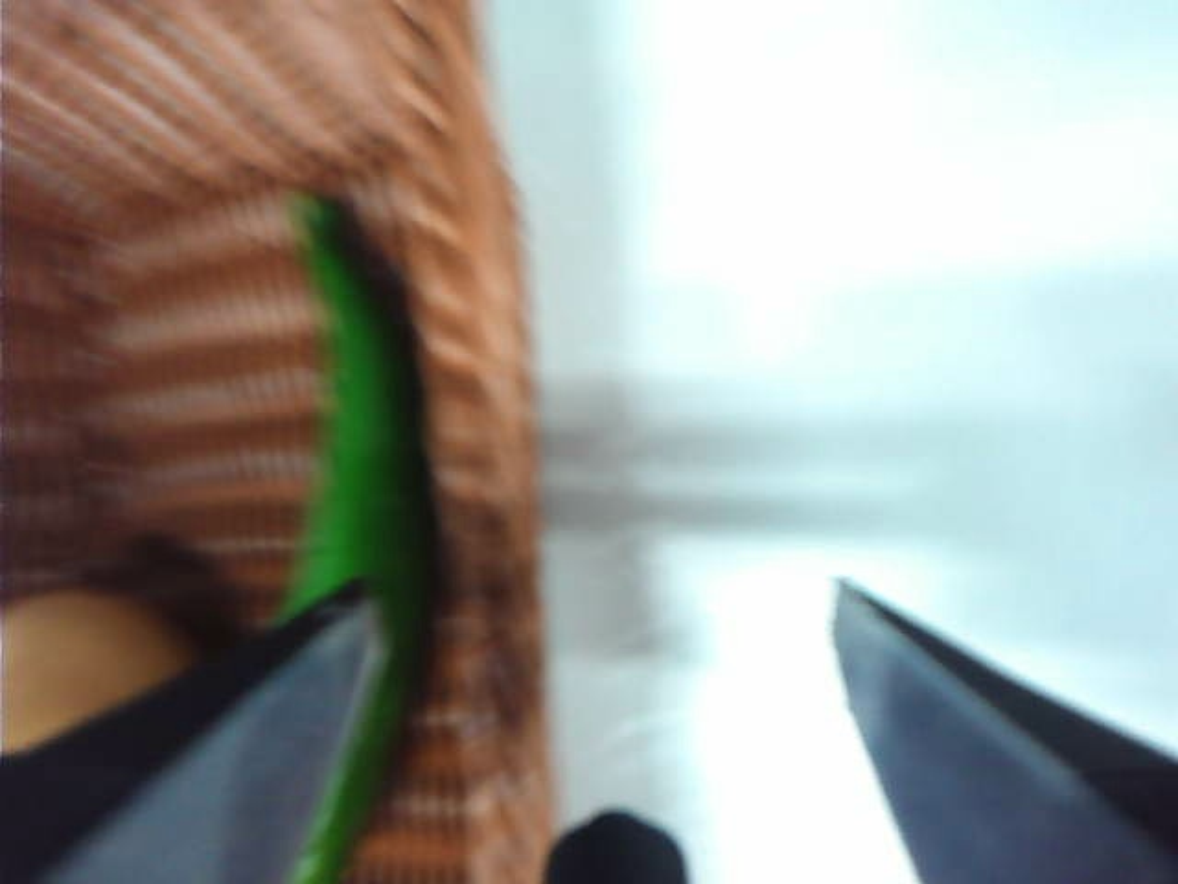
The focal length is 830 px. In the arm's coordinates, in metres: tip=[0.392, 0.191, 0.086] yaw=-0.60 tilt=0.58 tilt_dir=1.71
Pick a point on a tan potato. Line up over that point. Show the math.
Tan potato: pixel (83, 652)
Where the gripper would land: (602, 599)
Error right in the picture ~ -0.125 m
Error up in the picture ~ -0.021 m
Picture right, in the arm's axes = (cos(yaw), sin(yaw)) = (cos(-0.60), sin(-0.60)) = (0.825, -0.565)
Picture up, in the arm's axes = (-sin(yaw), cos(yaw)) = (0.565, 0.825)
Move = error right * picture right + error up * picture up = -0.125 * (0.825, -0.565) + (-0.021) * (0.565, 0.825) = (-0.115, 0.053) m
New position = tip + move = (0.392, 0.191) + (-0.115, 0.053) = (0.277, 0.244) m
Distance to move = sqrt((-0.115)**2 + 0.053**2) = 0.127 m
Lined up to begin with (within 0.02 m)? 0.127 >= 0.02, so no
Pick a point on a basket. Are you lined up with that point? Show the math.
Basket: pixel (166, 120)
Where the gripper would land: (602, 599)
Error right in the picture ~ -0.124 m
Error up in the picture ~ 0.104 m
Picture right, in the arm's axes = (cos(yaw), sin(yaw)) = (cos(-0.60), sin(-0.60)) = (0.825, -0.565)
Picture up, in the arm's axes = (-sin(yaw), cos(yaw)) = (0.565, 0.825)
Move = error right * picture right + error up * picture up = -0.124 * (0.825, -0.565) + 0.104 * (0.565, 0.825) = (-0.044, 0.156) m
New position = tip + move = (0.392, 0.191) + (-0.044, 0.156) = (0.348, 0.347) m
Distance to move = sqrt((-0.044)**2 + 0.156**2) = 0.162 m
Lined up (within 0.02 m)? 0.162 >= 0.02, so no
